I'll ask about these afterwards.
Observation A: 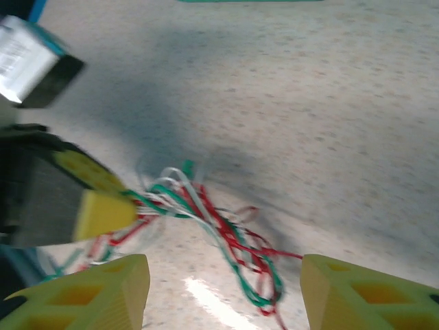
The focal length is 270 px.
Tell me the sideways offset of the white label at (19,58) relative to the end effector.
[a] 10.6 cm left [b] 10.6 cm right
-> [a]
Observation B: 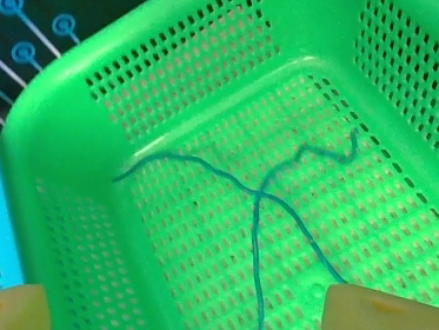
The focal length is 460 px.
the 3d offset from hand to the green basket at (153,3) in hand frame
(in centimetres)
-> 1.8 cm left, 1.8 cm up, 23.7 cm forward
